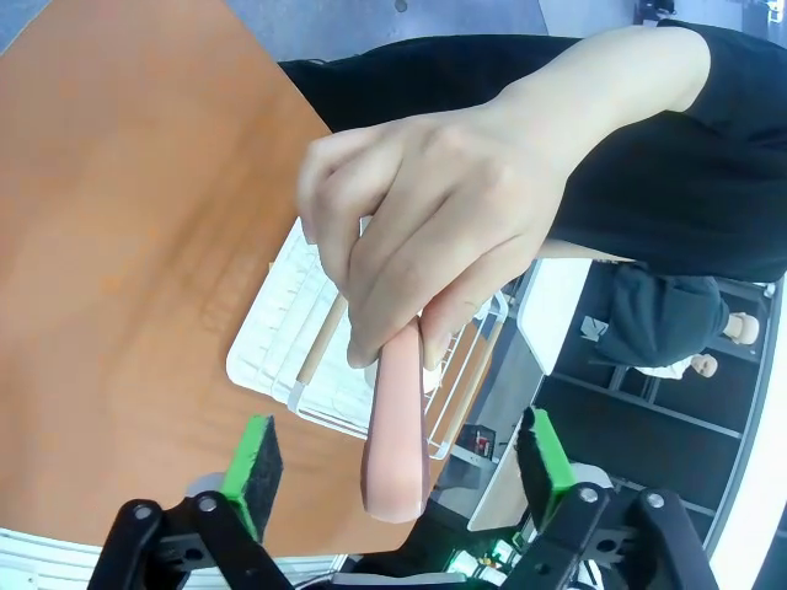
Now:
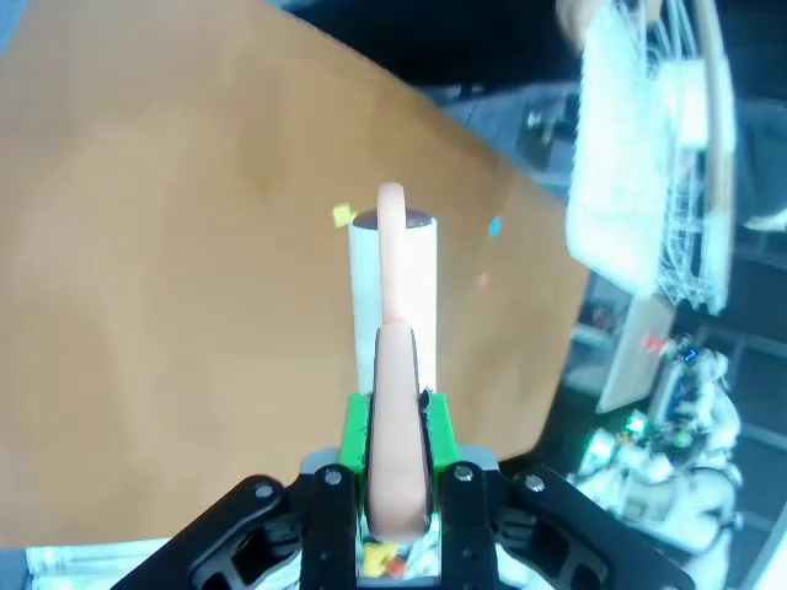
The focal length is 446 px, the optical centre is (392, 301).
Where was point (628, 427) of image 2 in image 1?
[492, 555]
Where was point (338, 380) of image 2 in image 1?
[231, 428]
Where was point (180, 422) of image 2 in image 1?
[76, 419]
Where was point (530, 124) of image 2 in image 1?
hidden
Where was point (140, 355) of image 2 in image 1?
[60, 339]
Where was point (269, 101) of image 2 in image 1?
[244, 149]
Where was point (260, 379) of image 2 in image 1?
[160, 402]
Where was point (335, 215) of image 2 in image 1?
[267, 270]
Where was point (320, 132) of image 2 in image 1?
[276, 191]
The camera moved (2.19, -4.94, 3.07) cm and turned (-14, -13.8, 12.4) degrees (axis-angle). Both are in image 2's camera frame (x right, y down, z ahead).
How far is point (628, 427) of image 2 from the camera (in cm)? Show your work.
In image 1: (492, 555)
Lens distortion: too large to triangulate
Estimated depth ≈ 230.0 cm
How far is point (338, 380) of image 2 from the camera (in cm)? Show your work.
In image 1: (231, 428)
Lens distortion: too large to triangulate
Estimated depth ≈ 56.0 cm
